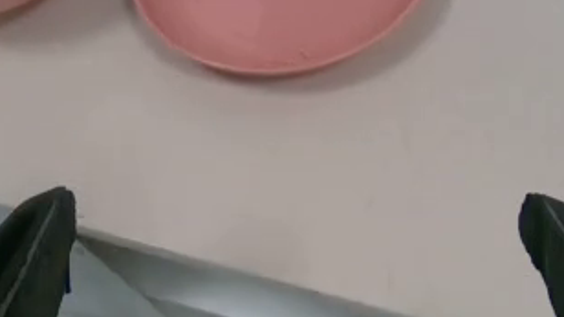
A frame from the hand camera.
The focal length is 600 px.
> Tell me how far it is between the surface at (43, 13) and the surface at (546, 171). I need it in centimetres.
32.5 centimeters
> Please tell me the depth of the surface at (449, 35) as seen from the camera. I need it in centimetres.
37.9 centimeters
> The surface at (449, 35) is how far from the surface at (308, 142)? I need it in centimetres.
11.3 centimeters
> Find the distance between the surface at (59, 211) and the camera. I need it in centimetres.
11.7 centimeters
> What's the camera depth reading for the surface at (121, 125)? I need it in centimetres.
35.5 centimeters
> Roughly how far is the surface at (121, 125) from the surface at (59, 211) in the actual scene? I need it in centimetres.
24.5 centimeters
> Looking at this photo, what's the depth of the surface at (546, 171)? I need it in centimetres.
33.2 centimeters
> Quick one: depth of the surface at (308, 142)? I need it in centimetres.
34.5 centimeters
